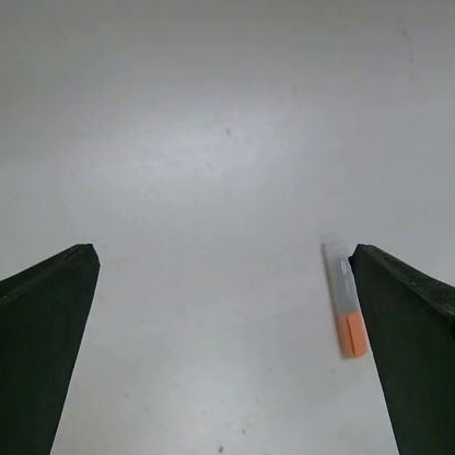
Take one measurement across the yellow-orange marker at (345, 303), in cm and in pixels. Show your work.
Physical span ≈ 11.0 cm
Edges: (334, 245), (356, 357)
Span in the image = √((356 - 334)² + (357 - 245)²) = 114 px
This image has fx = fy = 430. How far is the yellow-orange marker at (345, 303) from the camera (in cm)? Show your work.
Distance from the camera = focal length · physical span / span in the image = 430 · 11.0 / 114 = 41.5 cm
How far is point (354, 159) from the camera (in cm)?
45.0
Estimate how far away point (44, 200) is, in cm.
33.8
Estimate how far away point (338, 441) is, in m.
0.415
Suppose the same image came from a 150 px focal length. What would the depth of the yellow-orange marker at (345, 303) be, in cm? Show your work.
Distance from the camera = focal length · physical span / span in the image = 150 · 11.0 / 114 = 14.5 cm
